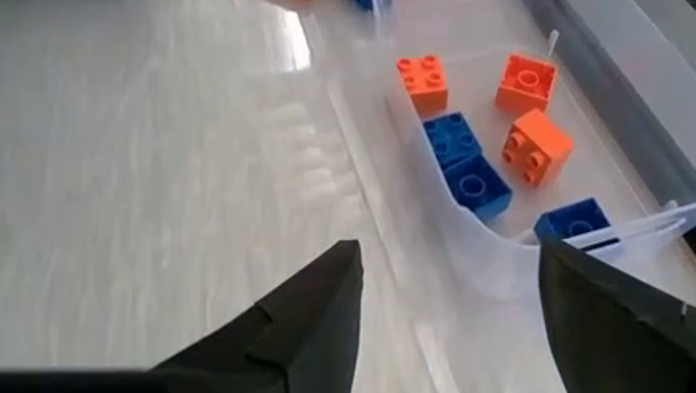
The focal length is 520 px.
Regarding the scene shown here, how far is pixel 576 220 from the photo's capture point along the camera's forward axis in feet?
0.890

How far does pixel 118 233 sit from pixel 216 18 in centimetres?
18.6

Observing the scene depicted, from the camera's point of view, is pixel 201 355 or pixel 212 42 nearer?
pixel 201 355

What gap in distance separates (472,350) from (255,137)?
0.185m

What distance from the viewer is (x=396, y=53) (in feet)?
1.218

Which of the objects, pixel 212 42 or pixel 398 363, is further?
pixel 212 42

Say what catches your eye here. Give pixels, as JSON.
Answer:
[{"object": "clear tray", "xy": [680, 118]}]

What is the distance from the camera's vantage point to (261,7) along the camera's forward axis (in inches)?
15.97

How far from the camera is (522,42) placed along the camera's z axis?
1.219 ft

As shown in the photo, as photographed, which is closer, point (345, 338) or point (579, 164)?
point (345, 338)

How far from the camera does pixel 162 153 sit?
332mm

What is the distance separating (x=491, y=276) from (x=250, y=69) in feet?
0.738

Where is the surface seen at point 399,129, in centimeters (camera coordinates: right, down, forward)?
(3.4, -4.3, 33.3)

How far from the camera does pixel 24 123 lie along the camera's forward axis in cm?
35.0

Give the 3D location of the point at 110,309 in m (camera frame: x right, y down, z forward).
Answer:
(-0.122, 0.058, 0.279)

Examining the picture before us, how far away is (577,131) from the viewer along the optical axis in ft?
1.065

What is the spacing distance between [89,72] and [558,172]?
32.3cm

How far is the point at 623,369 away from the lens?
0.071m
